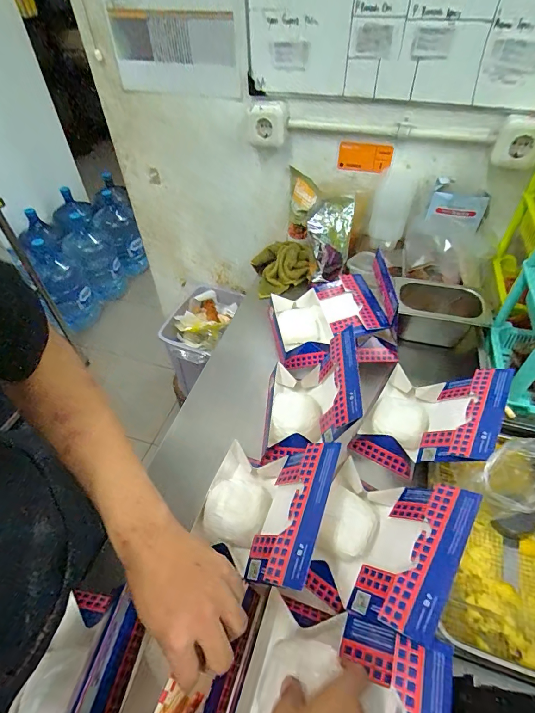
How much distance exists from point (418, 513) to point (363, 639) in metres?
0.150

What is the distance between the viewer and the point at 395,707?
0.341 metres

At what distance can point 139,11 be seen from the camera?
76.3cm

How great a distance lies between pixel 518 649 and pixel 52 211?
2533 mm

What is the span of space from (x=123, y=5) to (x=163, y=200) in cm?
40.9

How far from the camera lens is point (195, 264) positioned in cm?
119.3

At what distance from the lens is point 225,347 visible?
54.75 inches

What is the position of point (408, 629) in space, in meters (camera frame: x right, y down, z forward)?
(0.136, 0.263, 0.356)

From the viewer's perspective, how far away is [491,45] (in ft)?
2.088

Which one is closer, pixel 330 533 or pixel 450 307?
pixel 330 533

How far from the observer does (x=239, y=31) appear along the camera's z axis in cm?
73.3

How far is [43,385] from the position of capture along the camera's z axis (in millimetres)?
344

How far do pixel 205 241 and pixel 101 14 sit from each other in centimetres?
53.2

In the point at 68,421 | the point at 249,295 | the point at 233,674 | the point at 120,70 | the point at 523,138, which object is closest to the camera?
the point at 68,421

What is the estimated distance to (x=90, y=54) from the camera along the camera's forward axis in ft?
2.793

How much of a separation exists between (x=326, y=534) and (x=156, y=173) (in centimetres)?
97.9

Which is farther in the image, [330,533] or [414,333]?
[414,333]

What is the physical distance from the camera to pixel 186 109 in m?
0.881

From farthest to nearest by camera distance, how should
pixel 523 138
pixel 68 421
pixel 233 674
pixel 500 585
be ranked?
pixel 523 138 > pixel 500 585 > pixel 233 674 > pixel 68 421

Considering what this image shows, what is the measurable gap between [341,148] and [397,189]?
155mm

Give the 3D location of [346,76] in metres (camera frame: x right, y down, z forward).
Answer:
(0.173, -0.611, 0.803)

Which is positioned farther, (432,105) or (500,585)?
(432,105)

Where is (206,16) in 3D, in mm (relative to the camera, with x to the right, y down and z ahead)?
(-122, -680, 737)
